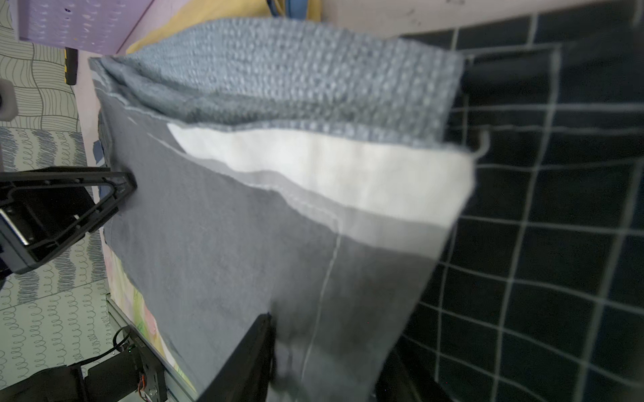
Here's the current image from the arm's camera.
- From the gripper's perspective, how far above or below its aim is the fabric seen at [209, 236]?
- Up 1.9 cm
- Looking at the gripper, is the fabric seen at [209, 236] off to its left or its right?
(1) right
(2) left
- 2
- how far forward must the claw go to be level with the fabric seen at [209, 236]
(1) 5.3 cm
(2) 3.3 cm
- 2
